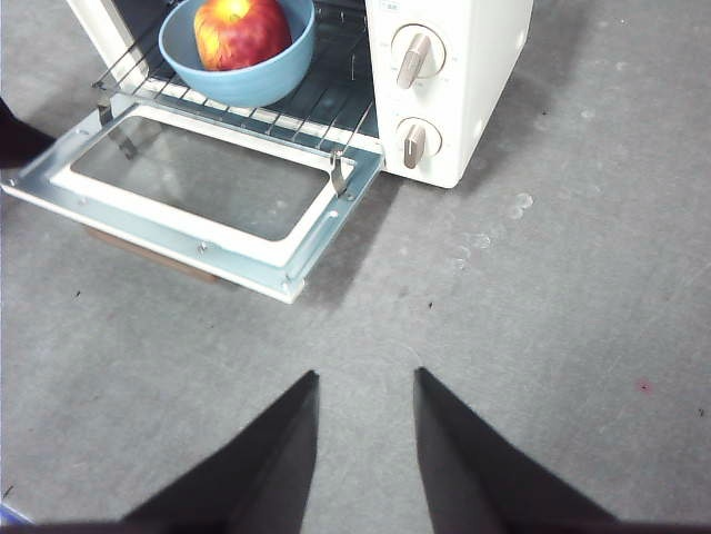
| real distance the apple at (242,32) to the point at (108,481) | 33.1 cm |
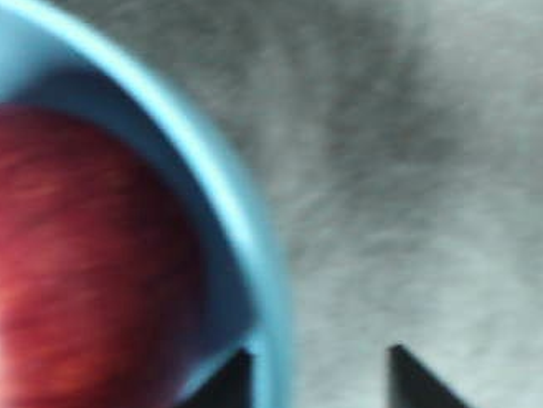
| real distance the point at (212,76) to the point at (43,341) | 7.2 cm |
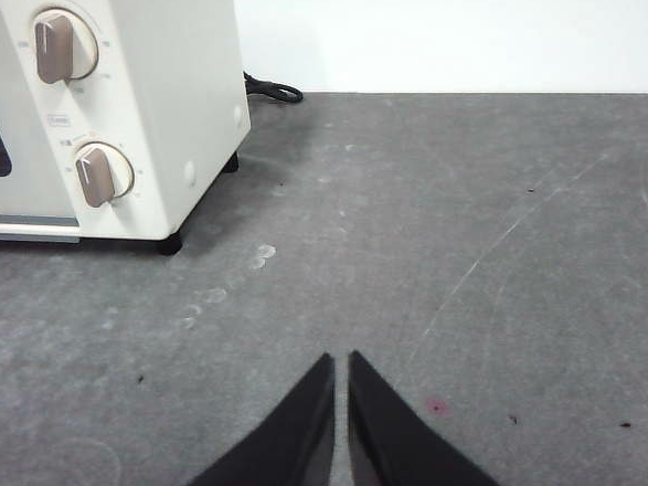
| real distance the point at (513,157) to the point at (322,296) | 28.4 cm |
